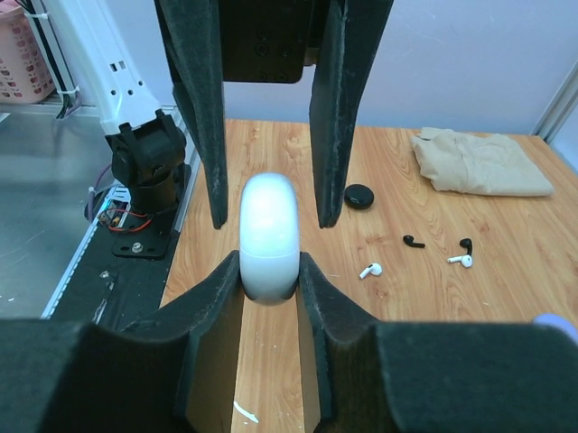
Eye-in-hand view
**Question:** Can you tell whether the white charging case is broader than 0.8 cm? Reply YES or NO.
**Answer:** YES

**Question:** Depth check: which is nearer the camera, the worktop or the white charging case?
**Answer:** the white charging case

**Question:** Roughly how long would you say the white charging case is, in cm? No need to be exact.
**Answer:** 5 cm

